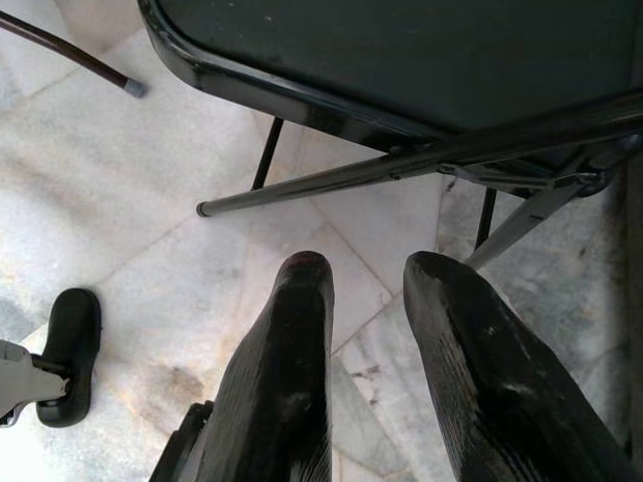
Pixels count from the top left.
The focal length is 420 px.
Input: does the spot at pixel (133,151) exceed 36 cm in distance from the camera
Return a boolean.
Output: true
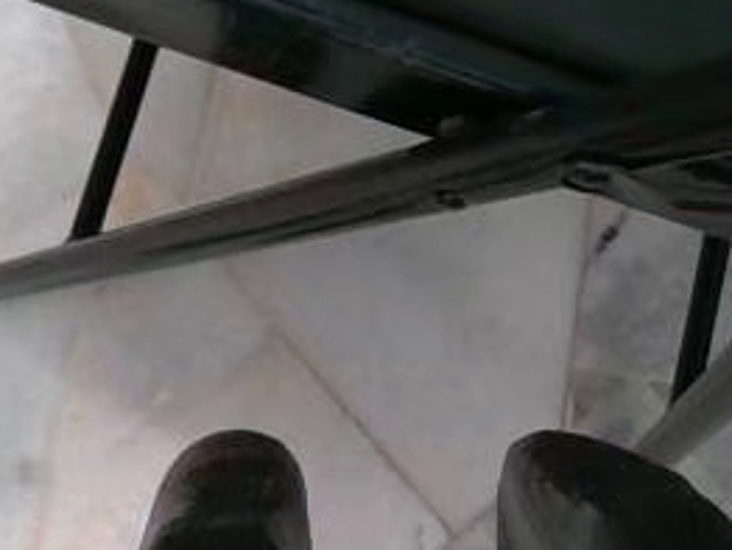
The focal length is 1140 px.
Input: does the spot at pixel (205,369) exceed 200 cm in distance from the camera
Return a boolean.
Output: false
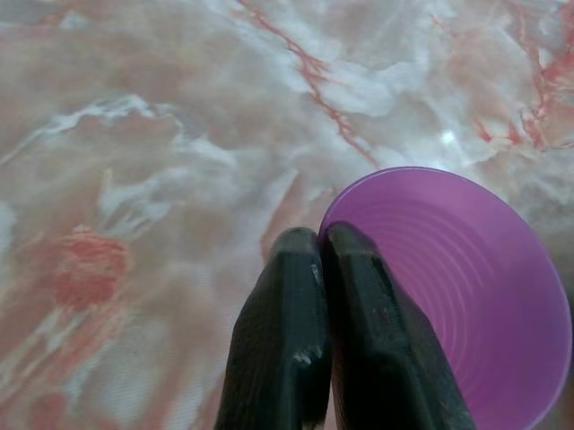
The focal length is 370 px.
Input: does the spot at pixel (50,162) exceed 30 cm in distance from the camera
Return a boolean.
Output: false
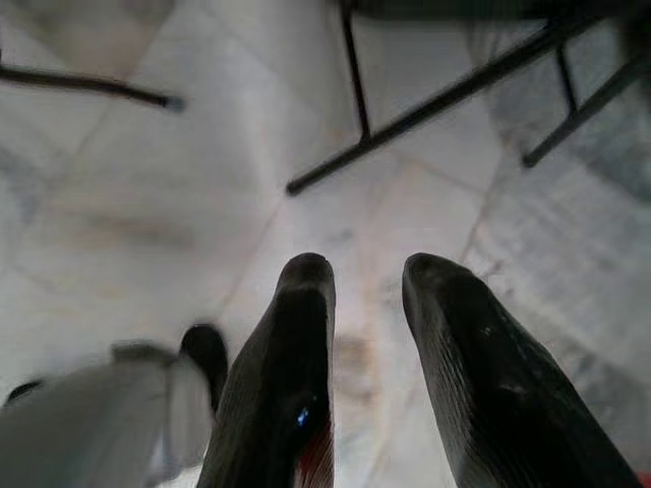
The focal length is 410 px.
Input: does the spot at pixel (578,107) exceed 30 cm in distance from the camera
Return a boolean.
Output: true
